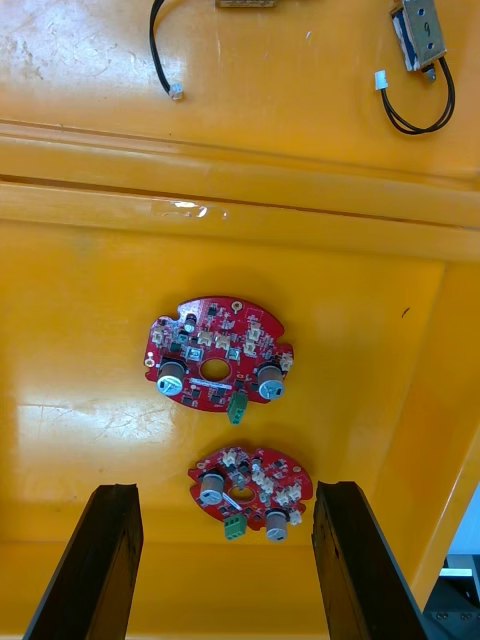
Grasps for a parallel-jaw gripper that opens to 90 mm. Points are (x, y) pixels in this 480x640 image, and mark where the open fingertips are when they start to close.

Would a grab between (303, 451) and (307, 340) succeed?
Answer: No

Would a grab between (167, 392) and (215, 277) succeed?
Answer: Yes

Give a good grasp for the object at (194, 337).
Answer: [[252, 286], [257, 410]]

